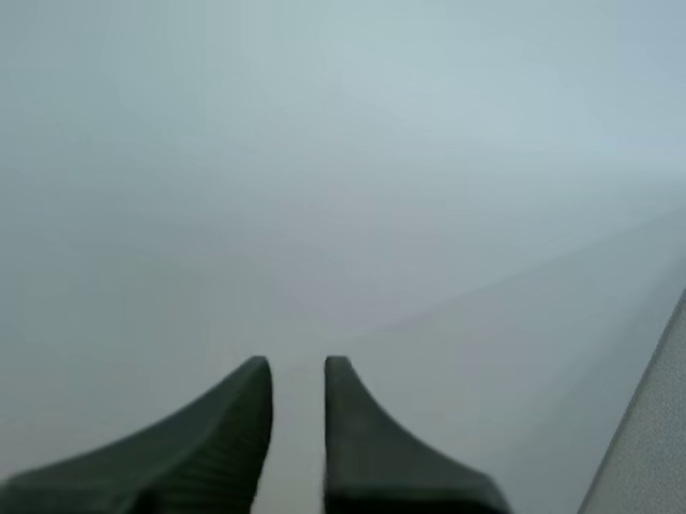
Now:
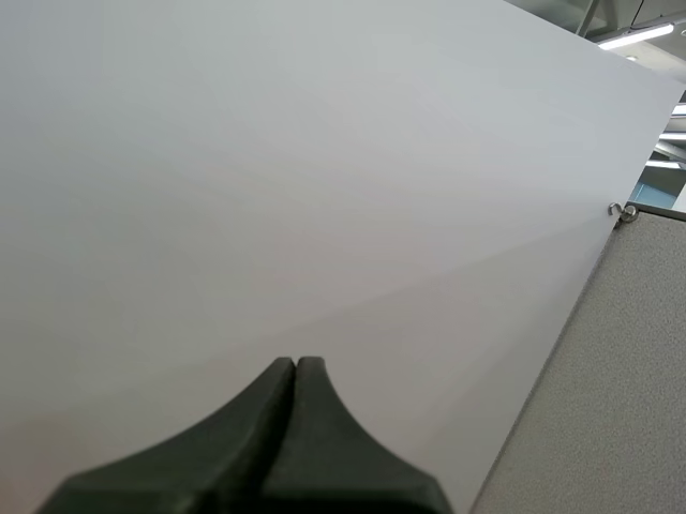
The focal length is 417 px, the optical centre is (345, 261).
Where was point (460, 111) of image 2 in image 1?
[527, 84]
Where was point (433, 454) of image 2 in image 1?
[512, 487]
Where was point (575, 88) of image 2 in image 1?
[667, 44]
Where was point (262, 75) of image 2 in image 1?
[299, 59]
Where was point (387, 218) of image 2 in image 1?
[447, 214]
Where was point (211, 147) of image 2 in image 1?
[247, 143]
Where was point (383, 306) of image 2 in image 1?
[446, 316]
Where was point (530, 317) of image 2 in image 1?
[621, 322]
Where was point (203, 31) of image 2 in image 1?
[233, 15]
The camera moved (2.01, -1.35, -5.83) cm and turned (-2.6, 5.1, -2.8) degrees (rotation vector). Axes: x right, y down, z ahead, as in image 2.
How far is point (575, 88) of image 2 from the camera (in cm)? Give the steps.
Same point in image 1: (667, 44)
Lens distortion: small
Without the rotation = (667, 44) rotated by (2.6, -5.1, 2.8) degrees = (628, 49)
Disparity in x = 628 − 575 = 53 px
Pixels from centre = 628 − 345 = 283 px
Depth = (focal length × move right − pixels from centre × move ahead) ÷ disparity = (417 × 2.01 − 283 × (-5.83)) ÷ 53 = (838.17 − (-1649.89)) ÷ 53 = 2488.06 ÷ 53 = 46.9 cm
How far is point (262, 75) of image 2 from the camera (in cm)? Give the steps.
Same point in image 1: (299, 59)
Lens distortion: small
Without the rotation = (299, 59) rotated by (2.6, -5.1, 2.8) degrees = (270, 29)
Disparity in y = 29 − 75 = -46 px
Pixels from centre = 29 − 261 = -232 px
Depth = (focal length × move down − pixels from centre × move ahead) ÷ disparity = (417 × (-1.35) − (-232) × (-5.83)) ÷ (-46) = (-562.95 − 1352.56) ÷ (-46) = -1915.51 ÷ (-46) = 41.6 cm
